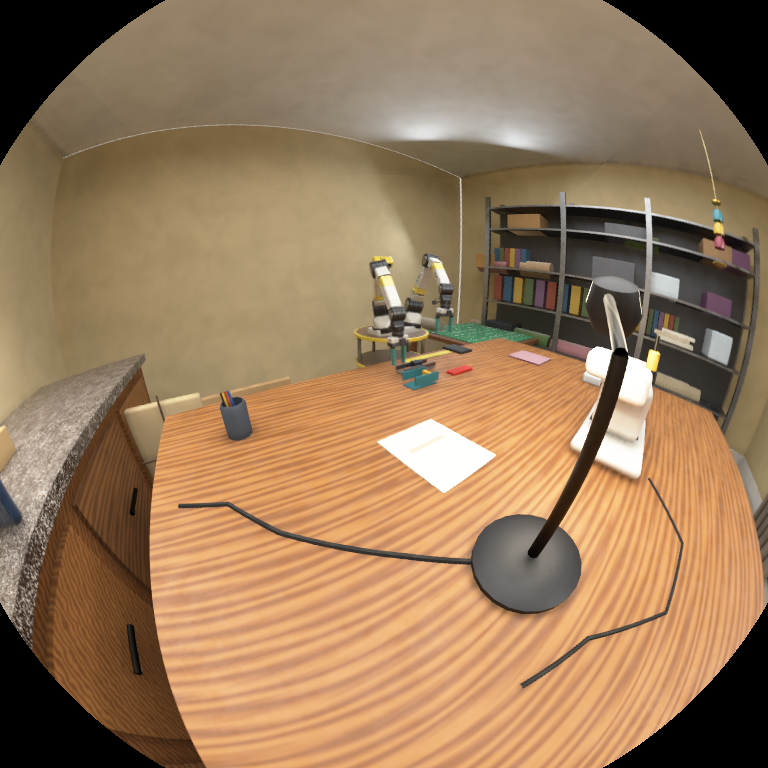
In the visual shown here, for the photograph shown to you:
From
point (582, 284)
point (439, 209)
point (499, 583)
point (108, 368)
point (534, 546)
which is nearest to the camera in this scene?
point (499, 583)

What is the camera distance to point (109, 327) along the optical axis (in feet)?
5.551

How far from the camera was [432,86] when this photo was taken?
132.5 cm

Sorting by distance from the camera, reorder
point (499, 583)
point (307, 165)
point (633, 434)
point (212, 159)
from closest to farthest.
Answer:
point (499, 583), point (633, 434), point (212, 159), point (307, 165)

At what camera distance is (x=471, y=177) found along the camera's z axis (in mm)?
3524

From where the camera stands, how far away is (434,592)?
1.270ft

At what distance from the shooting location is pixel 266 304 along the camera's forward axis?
2.789m

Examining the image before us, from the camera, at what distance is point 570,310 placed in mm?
2684

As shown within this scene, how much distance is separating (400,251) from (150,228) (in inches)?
131.40

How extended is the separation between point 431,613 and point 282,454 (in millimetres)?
627

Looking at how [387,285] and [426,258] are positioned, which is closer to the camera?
[387,285]

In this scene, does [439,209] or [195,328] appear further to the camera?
[439,209]

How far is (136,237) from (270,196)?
1.588 metres

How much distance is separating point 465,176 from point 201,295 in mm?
4593

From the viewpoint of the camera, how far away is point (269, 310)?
2835 mm

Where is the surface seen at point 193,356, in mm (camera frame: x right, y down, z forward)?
(-2124, -307, 2435)

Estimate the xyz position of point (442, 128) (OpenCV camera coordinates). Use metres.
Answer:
(0.712, -3.111, 2.124)

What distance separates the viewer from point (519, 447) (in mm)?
811

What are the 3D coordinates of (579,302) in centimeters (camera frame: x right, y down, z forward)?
(240.5, -100.2, 255.7)

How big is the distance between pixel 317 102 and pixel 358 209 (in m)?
1.595

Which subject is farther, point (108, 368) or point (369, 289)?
point (369, 289)

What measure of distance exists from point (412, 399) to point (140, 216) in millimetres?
3219

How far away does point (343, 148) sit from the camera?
252.8cm
